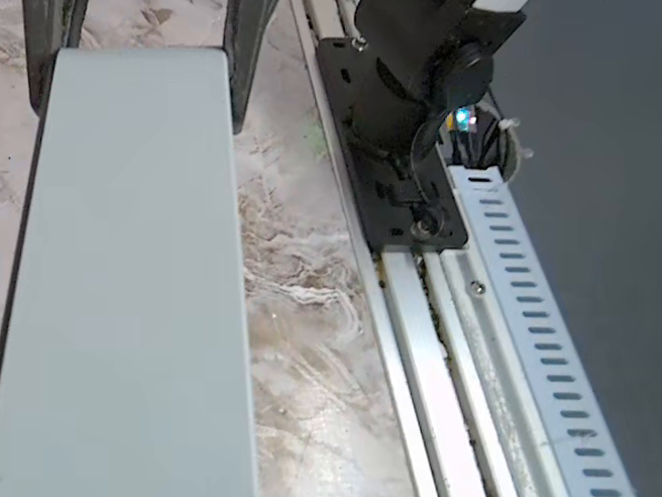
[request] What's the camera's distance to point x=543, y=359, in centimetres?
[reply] ~53.6 centimetres
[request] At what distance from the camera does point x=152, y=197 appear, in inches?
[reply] ~5.0 inches
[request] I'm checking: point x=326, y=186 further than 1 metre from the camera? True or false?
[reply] False
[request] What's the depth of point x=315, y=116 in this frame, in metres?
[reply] ~0.590 metres
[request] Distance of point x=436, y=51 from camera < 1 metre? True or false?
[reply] True
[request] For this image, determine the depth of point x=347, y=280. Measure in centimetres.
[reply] ~52.0 centimetres
